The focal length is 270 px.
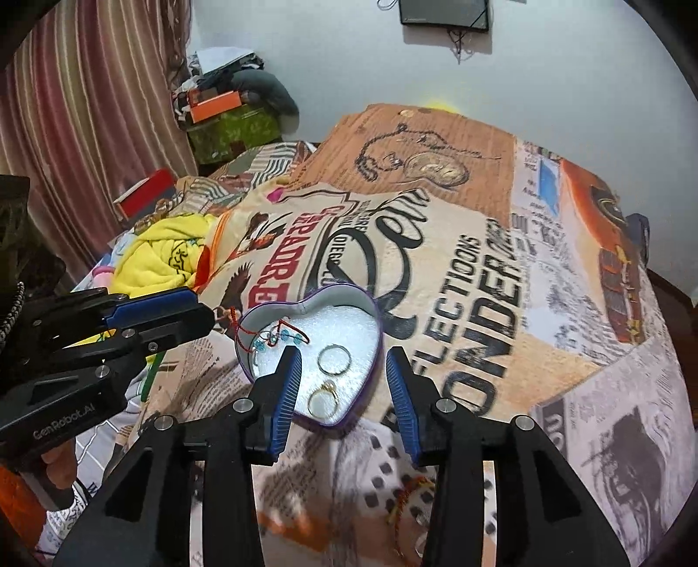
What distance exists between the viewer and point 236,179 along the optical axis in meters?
0.89

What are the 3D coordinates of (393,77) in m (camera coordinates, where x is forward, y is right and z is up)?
(1.014, 0.262, 1.048)

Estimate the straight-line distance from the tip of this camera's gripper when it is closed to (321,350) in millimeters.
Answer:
49

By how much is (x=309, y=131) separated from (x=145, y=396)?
165.1cm

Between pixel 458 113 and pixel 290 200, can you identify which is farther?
pixel 458 113

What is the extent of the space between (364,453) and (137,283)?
448 millimetres

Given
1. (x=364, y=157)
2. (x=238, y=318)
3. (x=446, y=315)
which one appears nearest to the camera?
(x=446, y=315)

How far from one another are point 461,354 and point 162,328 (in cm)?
18.8

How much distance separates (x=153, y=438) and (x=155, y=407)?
24.4 cm

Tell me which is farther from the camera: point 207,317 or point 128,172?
point 128,172

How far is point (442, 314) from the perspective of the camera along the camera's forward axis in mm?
198

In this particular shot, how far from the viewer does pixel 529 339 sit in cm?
17.1

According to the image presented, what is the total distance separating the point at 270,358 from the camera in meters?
0.18

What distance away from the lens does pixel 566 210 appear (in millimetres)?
369

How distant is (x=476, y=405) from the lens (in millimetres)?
158

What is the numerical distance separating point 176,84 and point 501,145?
2057 millimetres

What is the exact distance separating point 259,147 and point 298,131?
0.66m

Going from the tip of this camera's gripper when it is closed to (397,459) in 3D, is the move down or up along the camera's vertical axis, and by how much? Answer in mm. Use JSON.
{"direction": "down", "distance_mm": 73}

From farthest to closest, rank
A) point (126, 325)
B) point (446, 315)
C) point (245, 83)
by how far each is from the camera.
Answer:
point (245, 83) > point (446, 315) > point (126, 325)

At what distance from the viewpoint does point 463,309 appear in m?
0.20

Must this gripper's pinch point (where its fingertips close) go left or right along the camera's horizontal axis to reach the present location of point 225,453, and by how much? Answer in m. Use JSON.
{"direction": "left", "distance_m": 0.031}

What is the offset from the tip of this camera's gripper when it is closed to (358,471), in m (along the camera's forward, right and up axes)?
(0.012, 0.010, -0.078)

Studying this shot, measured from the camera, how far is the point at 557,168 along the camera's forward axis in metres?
0.42

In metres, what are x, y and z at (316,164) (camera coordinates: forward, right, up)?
(0.486, -0.048, 0.242)

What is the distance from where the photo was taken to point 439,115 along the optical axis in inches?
21.51

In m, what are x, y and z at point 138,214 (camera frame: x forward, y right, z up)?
(0.861, -0.847, 0.311)

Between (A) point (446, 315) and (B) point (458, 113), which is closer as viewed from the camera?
(A) point (446, 315)
